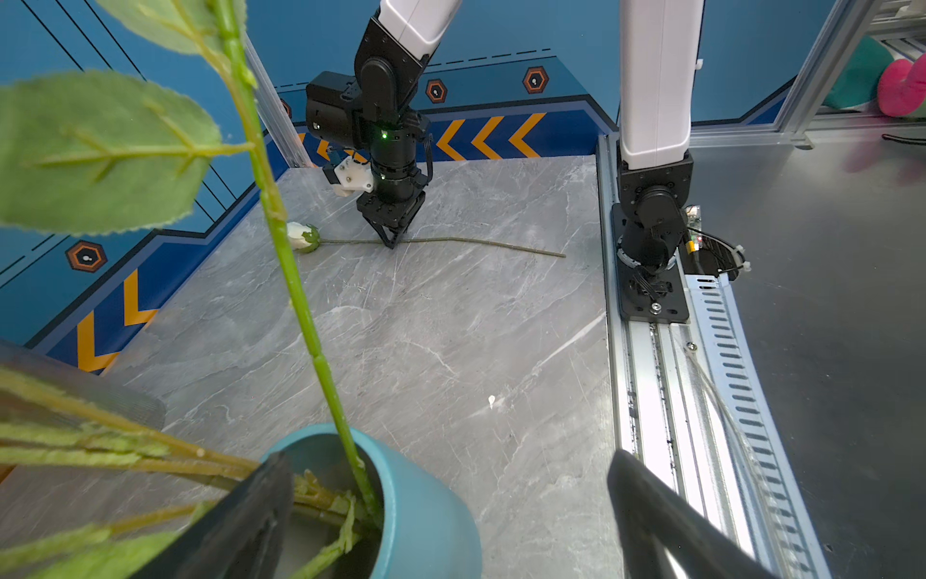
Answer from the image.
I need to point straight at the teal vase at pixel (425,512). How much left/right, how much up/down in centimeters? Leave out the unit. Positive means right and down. (-1.1, 6.6)
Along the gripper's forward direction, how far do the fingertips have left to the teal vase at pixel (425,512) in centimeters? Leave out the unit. 2.7
